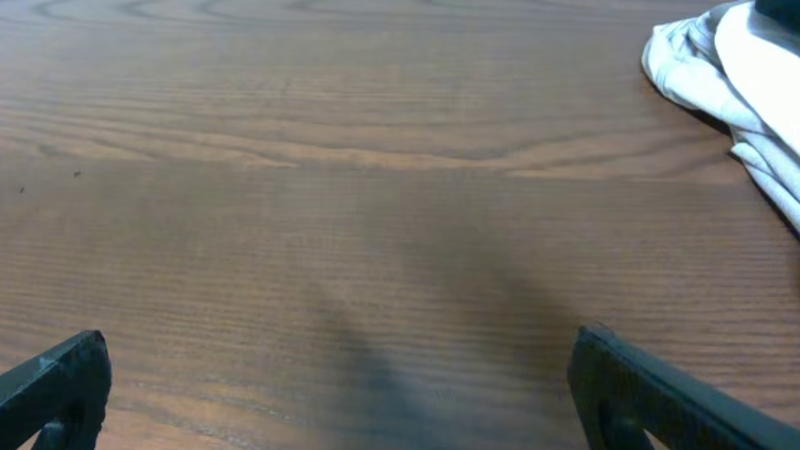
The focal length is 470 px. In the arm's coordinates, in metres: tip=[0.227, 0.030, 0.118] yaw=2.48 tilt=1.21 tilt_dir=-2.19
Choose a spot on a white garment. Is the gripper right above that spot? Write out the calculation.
White garment: at (724, 62)
Where the gripper would land: below the image
Gap right in the image ≈ 0.256 m
Gap up in the image ≈ 0.249 m
Image right, in the arm's axes = (cos(yaw), sin(yaw)) = (cos(2.48), sin(2.48)) = (-0.789, 0.614)
Image up, in the arm's axes = (-sin(yaw), cos(yaw)) = (-0.614, -0.789)
Move = gap right × image right + gap up × image up = 0.256 × (-0.789, 0.614) + 0.249 × (-0.614, -0.789) = (-0.355, -0.039) m
New position = tip + move = (0.227, 0.030) + (-0.355, -0.039) = (-0.128, -0.009) m
Distance to move = √((-0.355)² + (-0.039)²) = 0.357 m
Lined up (within 0.02 m)? 0.357 ≥ 0.02, so no
